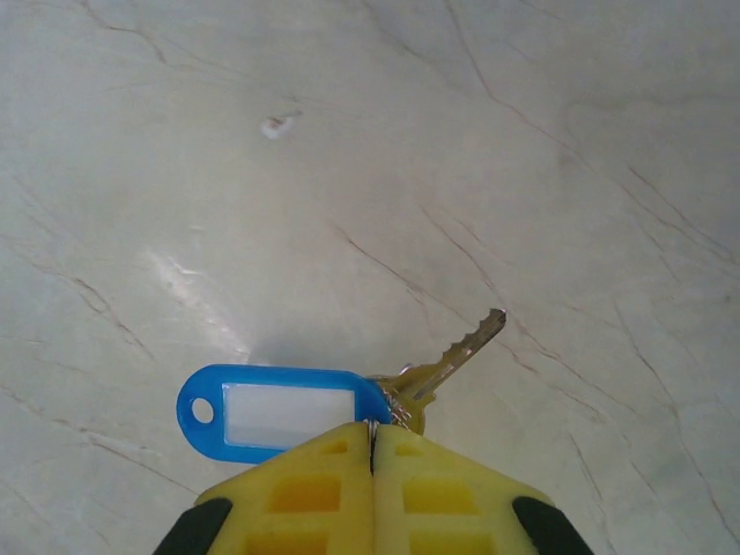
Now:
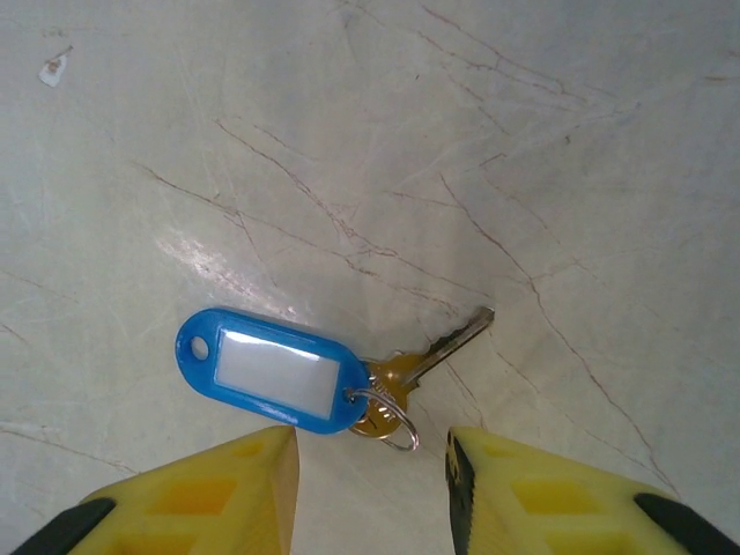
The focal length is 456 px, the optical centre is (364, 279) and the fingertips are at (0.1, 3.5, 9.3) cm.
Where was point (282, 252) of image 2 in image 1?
[453, 334]
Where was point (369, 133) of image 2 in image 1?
[561, 253]
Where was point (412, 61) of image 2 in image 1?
[610, 206]
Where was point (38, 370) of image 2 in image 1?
[158, 389]
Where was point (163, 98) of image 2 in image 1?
[377, 177]
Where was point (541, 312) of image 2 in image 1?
[678, 435]
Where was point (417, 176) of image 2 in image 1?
[594, 297]
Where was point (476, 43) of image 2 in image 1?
[668, 205]
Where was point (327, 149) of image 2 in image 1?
[519, 257]
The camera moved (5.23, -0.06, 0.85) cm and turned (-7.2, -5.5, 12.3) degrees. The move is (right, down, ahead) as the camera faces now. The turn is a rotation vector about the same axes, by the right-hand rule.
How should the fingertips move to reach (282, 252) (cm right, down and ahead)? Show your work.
Match in image 1: (453, 334)
Lens distortion: small
Without the rotation = (453, 334) rotated by (7.2, 5.5, -12.3) degrees = (502, 252)
Disparity in x = 502 - 282 = 220 px
Pixels from centre = 502 - 364 = 138 px
Depth = (focal length * move right - pixels from centre * move ahead) / disparity = (456 * 5.23 - 138 * 0.85) / 220 = (2384.88 - 117.3) / 220 = 2267.58 / 220 = 10.3 cm
Right of the camera = (x - centre x) * depth / focal length = (282 - 364) * 10.3 / 456 = -1.9 cm
Down from the camera = (y - centre y) * depth / focal length = (252 - 279) * 10.3 / 456 = -0.6 cm
Offset = (right, down, depth) - fingertips = (-1.9, -0.6, 10.3) - (0.1, 3.5, 9.3) = (-2.0, -4.1, 1.0) cm
Between the fingers? no
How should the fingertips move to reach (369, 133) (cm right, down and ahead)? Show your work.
Match in image 1: (561, 253)
Lens distortion: small
Without the rotation = (561, 253) rotated by (7.2, 5.5, -12.3) degrees = (603, 143)
Disparity in x = 603 - 369 = 234 px
Pixels from centre = 603 - 364 = 239 px
Depth = (focal length * move right - pixels from centre * move ahead) / disparity = (456 * 5.23 - 239 * 0.85) / 234 = (2384.88 - 203.15) / 234 = 2181.73 / 234 = 9.3 cm
Right of the camera = (x - centre x) * depth / focal length = (369 - 364) * 9.3 / 456 = 0.1 cm
Down from the camera = (y - centre y) * depth / focal length = (133 - 279) * 9.3 / 456 = -3.0 cm
Offset = (right, down, depth) - fingertips = (0.1, -3.0, 9.3) - (0.1, 3.5, 9.3) = (0.0, -6.5, 0.0) cm
Between the fingers? no
